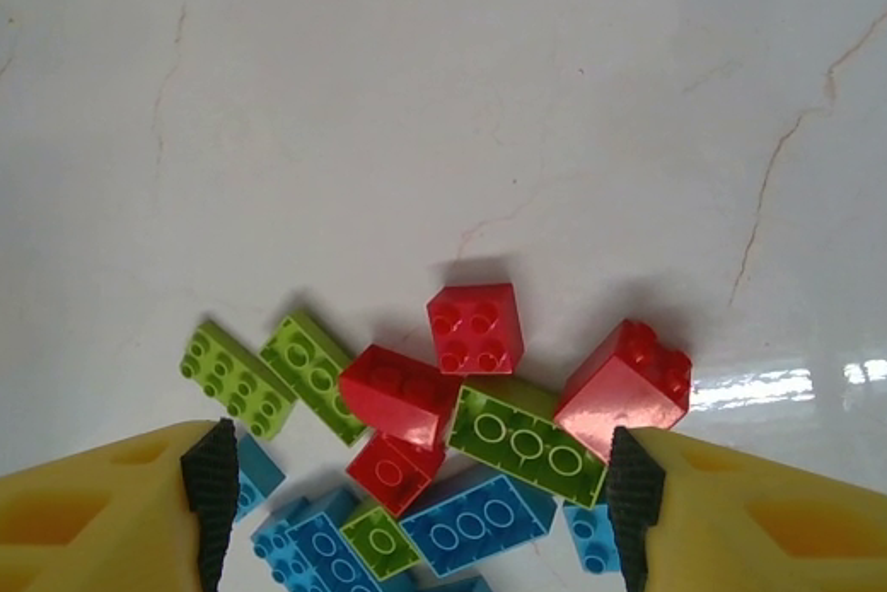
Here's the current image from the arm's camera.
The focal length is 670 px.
With a barrier placed midway between the red lego at column 631, row 384 and the blue brick at column 476, row 514, which side of it in the image, left or right, would the arm reach to grab the blue brick at column 476, row 514? -> Left
Which way do you tap the blue brick at column 476, row 514, right or left in this view, to open the gap between it and the red lego at column 631, row 384? -> Left
